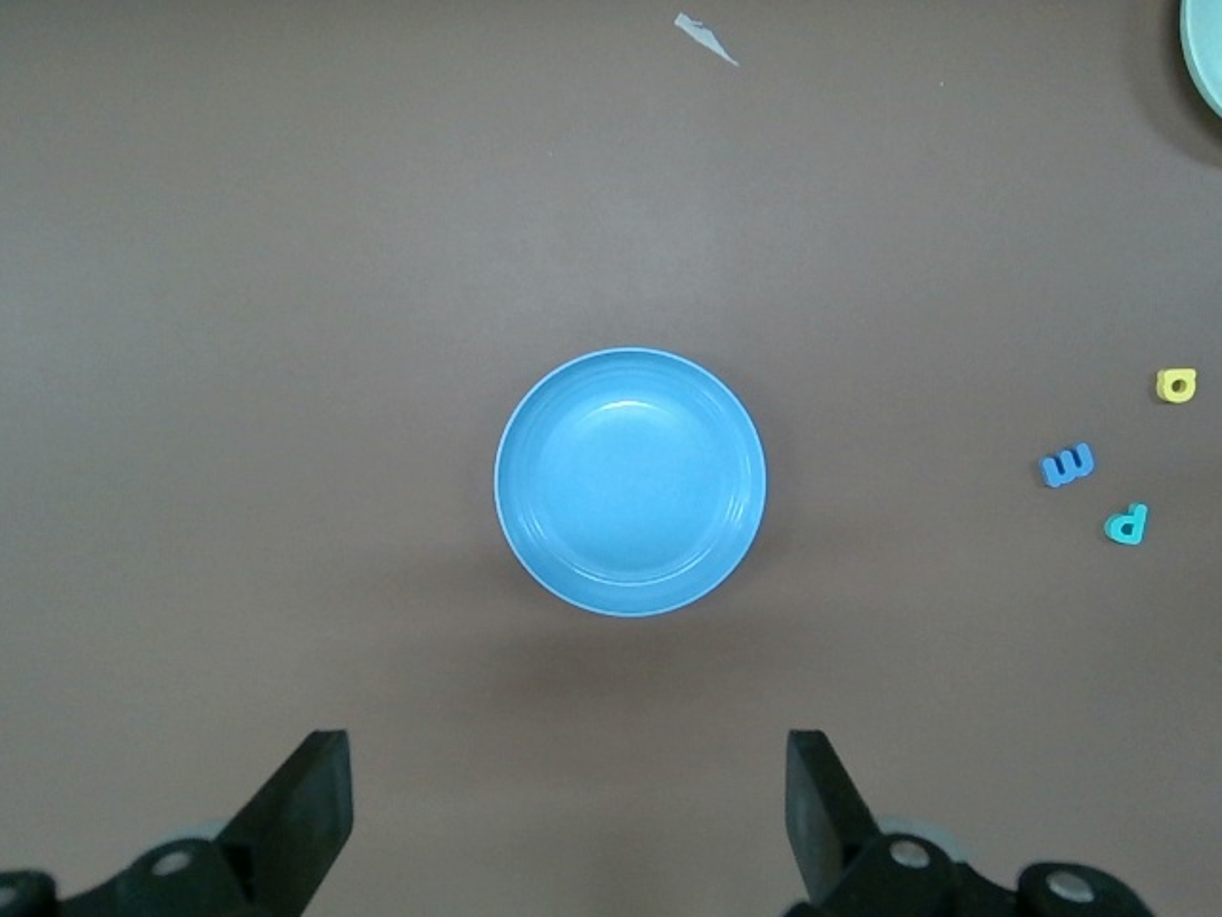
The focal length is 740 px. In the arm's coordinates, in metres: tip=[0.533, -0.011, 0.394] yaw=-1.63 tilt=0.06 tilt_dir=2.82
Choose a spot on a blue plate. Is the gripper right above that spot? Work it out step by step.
Blue plate: at (631, 457)
Spot straight below the gripper: (611, 473)
Gap right in the image ≈ 0.015 m
Gap up in the image ≈ 0.012 m
Image right, in the arm's axes = (cos(yaw), sin(yaw)) = (cos(-1.63), sin(-1.63)) = (-0.059, -0.998)
Image up, in the arm's axes = (-sin(yaw), cos(yaw)) = (0.998, -0.059)
Move = gap right × image right + gap up × image up = 0.015 × (-0.059, -0.998) + 0.012 × (0.998, -0.059) = (0.011, -0.016) m
New position = tip + move = (0.533, -0.011) + (0.011, -0.016) = (0.544, -0.027) m
Distance to move = √(0.011² + (-0.016)²) = 0.019 m
Lined up (within 0.02 m)? 0.019 < 0.02, so yes
